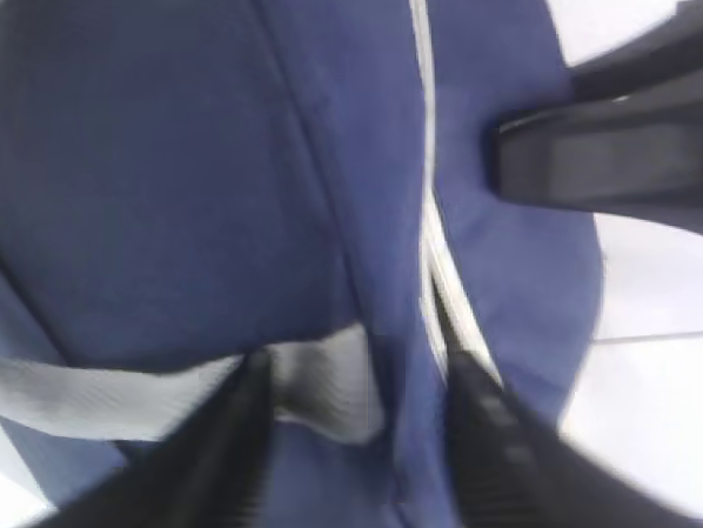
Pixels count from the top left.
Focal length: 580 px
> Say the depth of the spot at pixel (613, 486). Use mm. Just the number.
73
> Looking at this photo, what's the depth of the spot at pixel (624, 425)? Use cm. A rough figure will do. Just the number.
79
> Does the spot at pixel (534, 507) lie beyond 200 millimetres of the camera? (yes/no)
no
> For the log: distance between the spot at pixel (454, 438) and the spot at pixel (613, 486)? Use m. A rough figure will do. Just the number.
0.04
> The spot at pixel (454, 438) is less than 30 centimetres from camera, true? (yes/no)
yes
